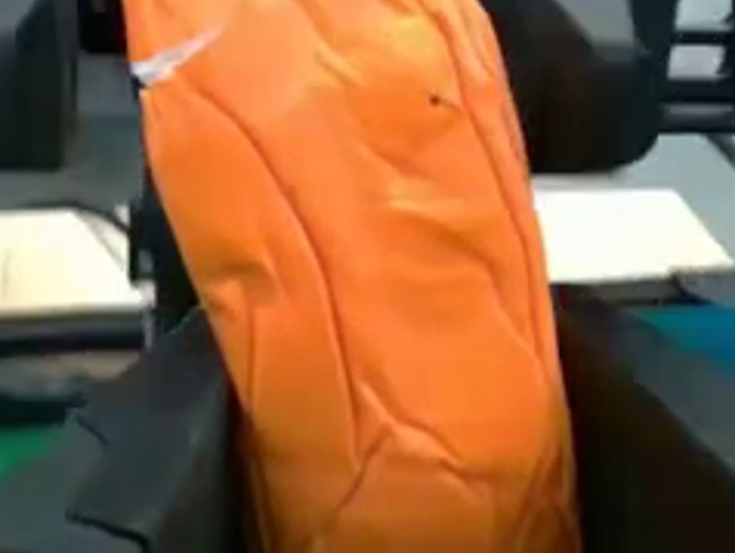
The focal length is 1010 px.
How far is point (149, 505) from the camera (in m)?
0.065
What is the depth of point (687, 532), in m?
0.069
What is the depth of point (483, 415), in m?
0.085
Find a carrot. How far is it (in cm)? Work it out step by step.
Position in the image: (350, 239)
Endpoints: (161, 209), (521, 133)
Size in pixels = sqrt((521 - 161)^2 + (209 - 133)^2) = 368 px
True size: about 3.2 cm
Depth = focal length * true size / size in pixels = 1010 * 3.2 / 368 = 8.8 cm
